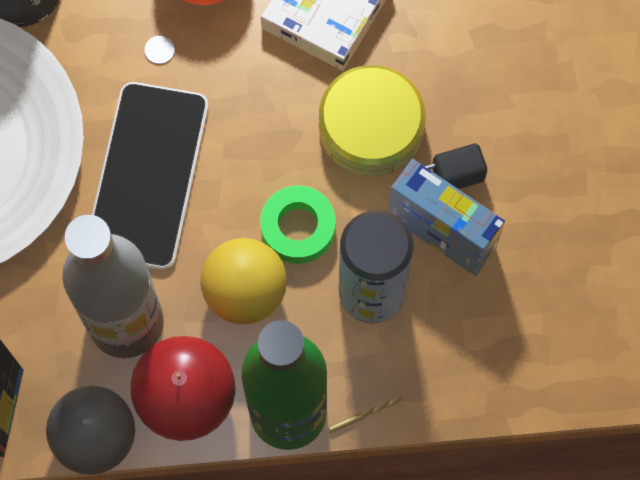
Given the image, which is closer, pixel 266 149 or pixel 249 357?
pixel 249 357

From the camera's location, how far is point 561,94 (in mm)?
1436

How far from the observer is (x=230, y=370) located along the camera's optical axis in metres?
1.323

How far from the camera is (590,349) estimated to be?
1.374 m

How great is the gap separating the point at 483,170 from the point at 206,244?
0.227m

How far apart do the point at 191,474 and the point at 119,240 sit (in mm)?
791

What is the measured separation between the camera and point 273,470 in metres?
1.982

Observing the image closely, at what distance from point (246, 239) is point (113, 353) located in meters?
0.137

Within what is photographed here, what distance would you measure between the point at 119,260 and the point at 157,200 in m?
0.199

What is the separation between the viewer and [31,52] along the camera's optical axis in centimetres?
142.6

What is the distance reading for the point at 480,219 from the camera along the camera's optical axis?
132.6 centimetres

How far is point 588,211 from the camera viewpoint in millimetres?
1407

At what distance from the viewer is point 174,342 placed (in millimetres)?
1314

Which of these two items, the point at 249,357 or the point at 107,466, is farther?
the point at 107,466

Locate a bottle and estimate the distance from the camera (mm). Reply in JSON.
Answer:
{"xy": [285, 387], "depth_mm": 1190}

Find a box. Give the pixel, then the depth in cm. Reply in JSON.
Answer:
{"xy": [445, 217], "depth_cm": 132.7}

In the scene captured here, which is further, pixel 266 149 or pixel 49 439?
pixel 266 149

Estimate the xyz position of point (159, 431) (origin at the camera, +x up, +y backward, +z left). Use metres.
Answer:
(-0.143, -1.311, 0.120)

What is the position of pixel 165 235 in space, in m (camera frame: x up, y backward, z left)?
(0.004, -1.394, 0.123)
